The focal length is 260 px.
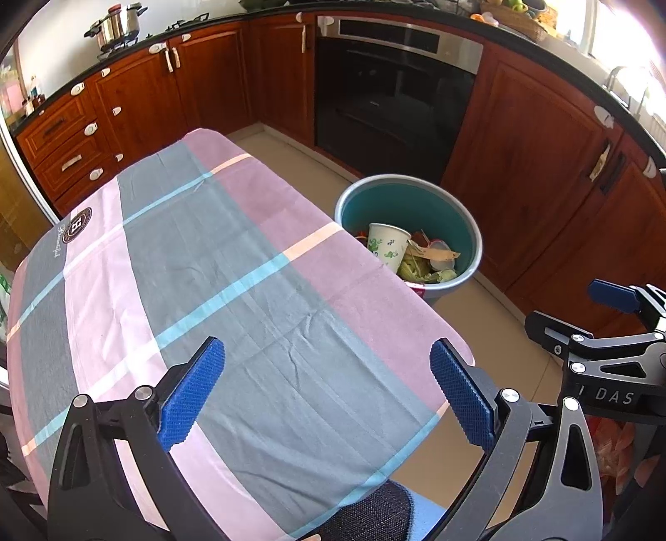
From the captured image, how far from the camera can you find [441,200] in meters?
0.414

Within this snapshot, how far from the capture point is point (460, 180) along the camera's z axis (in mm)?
629

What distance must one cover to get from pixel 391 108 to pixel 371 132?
0.136m

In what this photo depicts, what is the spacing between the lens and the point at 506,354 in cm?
66.7

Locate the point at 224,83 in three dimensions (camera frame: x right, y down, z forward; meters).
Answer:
(-0.519, -0.959, 0.978)

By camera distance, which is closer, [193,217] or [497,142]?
[193,217]

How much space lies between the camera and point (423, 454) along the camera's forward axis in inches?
20.71

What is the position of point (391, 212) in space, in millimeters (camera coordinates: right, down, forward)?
(127, -112, 473)

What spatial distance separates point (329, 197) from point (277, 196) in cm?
76.8

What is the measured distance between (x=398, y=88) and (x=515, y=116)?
348mm

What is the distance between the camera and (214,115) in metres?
1.087

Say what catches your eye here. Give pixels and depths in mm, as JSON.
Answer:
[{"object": "checked tablecloth", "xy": [233, 291], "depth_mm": 235}]

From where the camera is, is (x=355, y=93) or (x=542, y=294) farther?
(x=355, y=93)

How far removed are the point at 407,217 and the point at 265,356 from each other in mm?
388

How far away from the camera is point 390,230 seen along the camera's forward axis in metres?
0.396

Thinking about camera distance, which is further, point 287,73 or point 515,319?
point 287,73

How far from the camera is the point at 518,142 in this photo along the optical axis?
1.382ft

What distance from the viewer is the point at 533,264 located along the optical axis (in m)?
0.557
